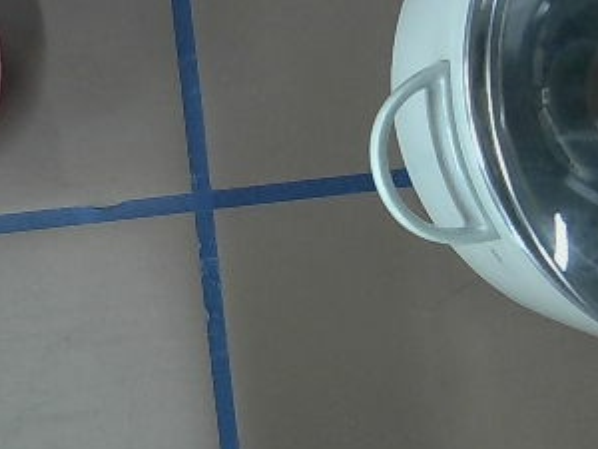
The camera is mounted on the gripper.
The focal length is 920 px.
> Figure out whether the spot at pixel column 343, row 8 or the spot at pixel column 587, row 300 is nearer the camera. Answer in JSON.
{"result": "spot at pixel column 587, row 300"}
> Is it the spot at pixel column 280, row 288 or the spot at pixel column 511, row 28 that's farther from the camera? Answer in JSON.
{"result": "spot at pixel column 280, row 288"}
> What's the depth to the spot at pixel column 367, row 252? Give it in centimetres. Answer in JSON.
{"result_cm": 48.9}
> What distance is the spot at pixel column 497, row 382 from the camera at? Give it in centimetres. Answer in JSON.
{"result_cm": 50.2}
> the camera and the spot at pixel column 445, row 416 less than 60 centimeters apart? Answer in JSON.
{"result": true}
> I'd like to know the distance between the spot at pixel column 280, row 288 and the spot at pixel column 497, row 382. Give it in centimetres. Answer in JSON.
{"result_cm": 12.4}
